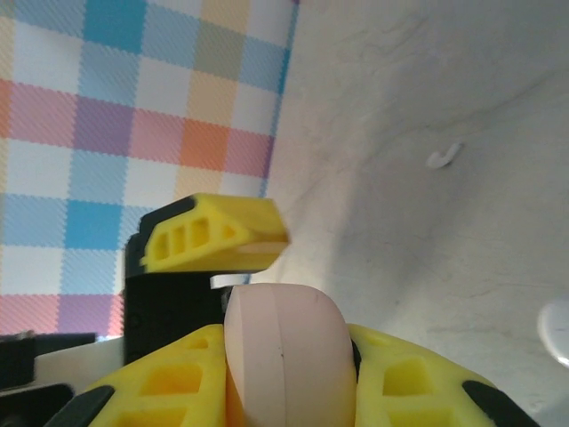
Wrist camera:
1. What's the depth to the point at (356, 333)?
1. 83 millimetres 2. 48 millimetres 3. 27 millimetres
1. 83 millimetres
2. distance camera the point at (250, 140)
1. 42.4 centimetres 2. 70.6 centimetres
2. 70.6 centimetres
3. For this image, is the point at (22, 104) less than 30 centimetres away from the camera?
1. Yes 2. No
2. No
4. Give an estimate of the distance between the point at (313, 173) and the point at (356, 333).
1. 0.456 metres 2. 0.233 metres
1. 0.456 metres
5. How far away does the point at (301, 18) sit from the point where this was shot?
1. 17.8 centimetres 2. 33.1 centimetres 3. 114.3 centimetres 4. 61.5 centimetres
4. 61.5 centimetres
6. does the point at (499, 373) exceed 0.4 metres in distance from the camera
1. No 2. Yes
1. No
